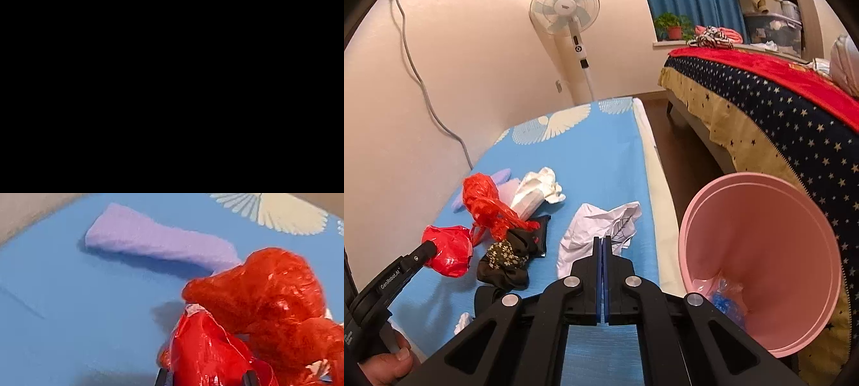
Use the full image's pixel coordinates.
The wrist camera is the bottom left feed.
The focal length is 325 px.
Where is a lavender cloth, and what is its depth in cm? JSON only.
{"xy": [151, 239], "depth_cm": 30.3}
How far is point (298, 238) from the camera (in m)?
0.477
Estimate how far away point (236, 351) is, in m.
0.136
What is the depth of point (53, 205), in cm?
30.4
